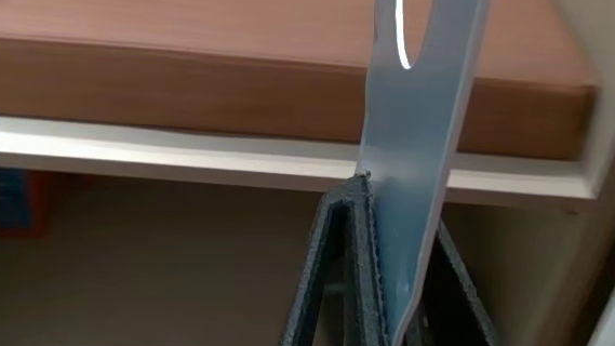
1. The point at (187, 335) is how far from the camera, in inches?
36.6
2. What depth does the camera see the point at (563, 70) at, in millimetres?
657
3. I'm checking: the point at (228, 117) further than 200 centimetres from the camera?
no
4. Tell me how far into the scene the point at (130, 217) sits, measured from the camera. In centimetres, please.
109.0
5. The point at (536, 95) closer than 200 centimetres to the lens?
yes
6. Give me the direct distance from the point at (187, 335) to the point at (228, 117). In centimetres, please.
38.2
